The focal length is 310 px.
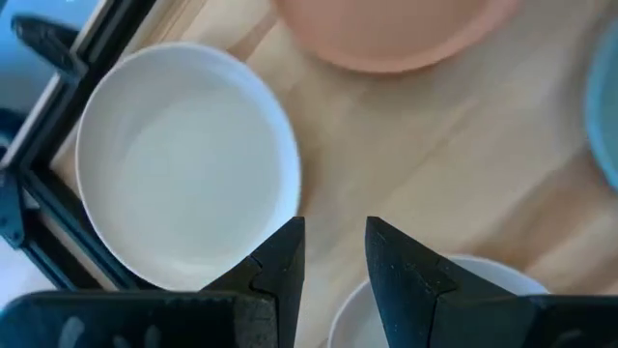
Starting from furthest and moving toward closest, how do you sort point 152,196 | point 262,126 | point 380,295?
1. point 152,196
2. point 262,126
3. point 380,295

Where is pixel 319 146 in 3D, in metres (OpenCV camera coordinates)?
(0.007, -0.024, 0.250)

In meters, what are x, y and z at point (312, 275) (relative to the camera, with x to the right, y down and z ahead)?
(0.001, 0.085, 0.267)

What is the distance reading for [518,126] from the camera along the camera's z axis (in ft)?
0.714

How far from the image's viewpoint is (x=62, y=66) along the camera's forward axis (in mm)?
256

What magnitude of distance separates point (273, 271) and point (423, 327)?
0.110ft

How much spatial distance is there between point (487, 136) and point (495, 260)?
9.3cm

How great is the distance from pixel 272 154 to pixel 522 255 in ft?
0.674

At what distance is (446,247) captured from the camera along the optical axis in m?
0.240

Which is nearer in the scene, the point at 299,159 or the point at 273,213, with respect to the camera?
the point at 299,159

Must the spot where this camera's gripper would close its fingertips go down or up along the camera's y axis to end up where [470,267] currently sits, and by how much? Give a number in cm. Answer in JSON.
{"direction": "down", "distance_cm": 4.7}

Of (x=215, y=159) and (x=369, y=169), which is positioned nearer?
(x=369, y=169)

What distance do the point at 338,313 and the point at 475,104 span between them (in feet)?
0.636

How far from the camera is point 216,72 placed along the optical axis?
25.4 cm

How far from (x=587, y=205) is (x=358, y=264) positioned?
0.167 metres

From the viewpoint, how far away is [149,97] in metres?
0.275

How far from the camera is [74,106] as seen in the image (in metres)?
0.286

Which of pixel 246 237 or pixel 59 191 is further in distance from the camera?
pixel 59 191

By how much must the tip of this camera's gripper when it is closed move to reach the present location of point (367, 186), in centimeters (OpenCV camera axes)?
(3.4, -1.2, 13.7)

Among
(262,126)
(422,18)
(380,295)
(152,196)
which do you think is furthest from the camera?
(152,196)

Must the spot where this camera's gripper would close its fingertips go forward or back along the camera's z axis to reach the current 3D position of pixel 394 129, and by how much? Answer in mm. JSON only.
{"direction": "forward", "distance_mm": 126}

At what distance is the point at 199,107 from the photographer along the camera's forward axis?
267 mm

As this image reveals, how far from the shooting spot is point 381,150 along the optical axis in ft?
0.787

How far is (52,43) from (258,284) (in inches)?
12.17

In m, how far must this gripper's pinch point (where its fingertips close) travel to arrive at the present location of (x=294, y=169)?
0.137

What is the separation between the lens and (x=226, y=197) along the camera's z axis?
27.4 centimetres

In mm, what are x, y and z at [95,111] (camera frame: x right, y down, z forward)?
(-188, -57, 270)
